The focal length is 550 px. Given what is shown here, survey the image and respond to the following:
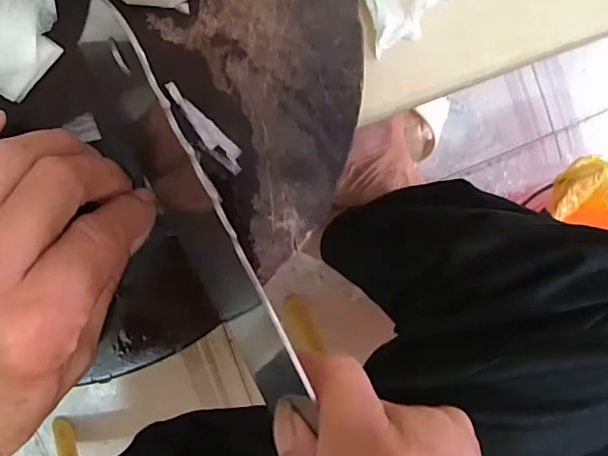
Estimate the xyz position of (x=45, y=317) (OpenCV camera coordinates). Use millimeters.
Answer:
(-71, 25, 139)

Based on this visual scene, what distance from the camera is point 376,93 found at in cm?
27.7

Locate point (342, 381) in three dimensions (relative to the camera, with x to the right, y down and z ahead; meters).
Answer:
(0.012, 0.043, 0.152)

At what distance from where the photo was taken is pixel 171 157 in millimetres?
215

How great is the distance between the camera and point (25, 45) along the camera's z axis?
0.187 metres

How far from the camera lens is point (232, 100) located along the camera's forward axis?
0.219 m

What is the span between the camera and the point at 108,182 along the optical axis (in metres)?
0.180

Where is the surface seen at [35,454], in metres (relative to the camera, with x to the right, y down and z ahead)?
(-0.377, 0.338, 0.684)

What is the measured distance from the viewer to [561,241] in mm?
314

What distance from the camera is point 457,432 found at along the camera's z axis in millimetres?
152

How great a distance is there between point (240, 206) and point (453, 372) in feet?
0.526

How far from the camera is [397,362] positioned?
0.359 metres

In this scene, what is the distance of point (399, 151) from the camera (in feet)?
1.803
